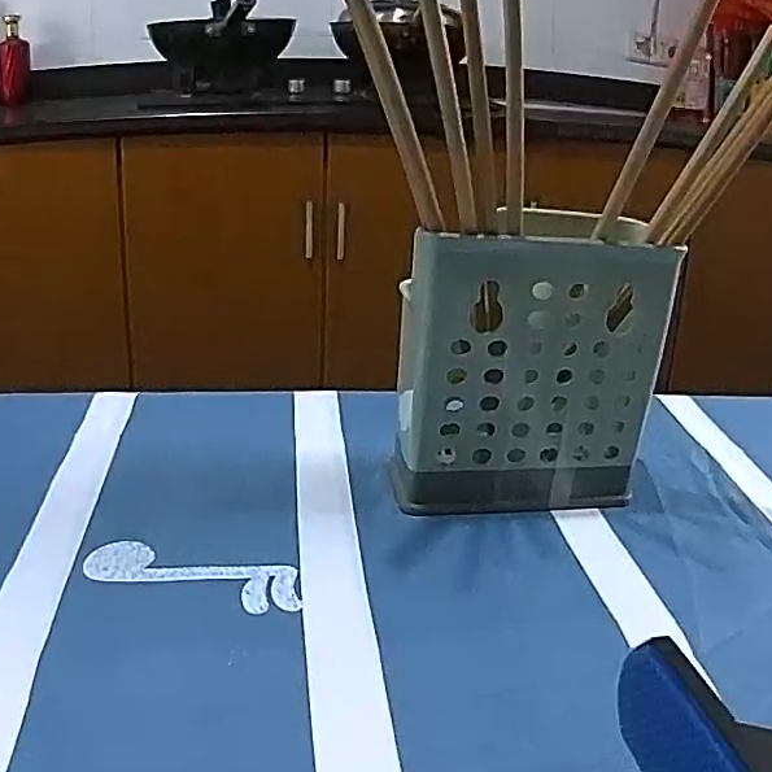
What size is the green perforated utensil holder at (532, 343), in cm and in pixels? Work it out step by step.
Real span ≈ 15.4 cm
Edge pixels: (528, 509), (545, 210)
Apparent span = √((545 - 528)² + (509 - 210)²) = 299 px
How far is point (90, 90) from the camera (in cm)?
180.0
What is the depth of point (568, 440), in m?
0.384
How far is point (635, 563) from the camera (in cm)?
35.0
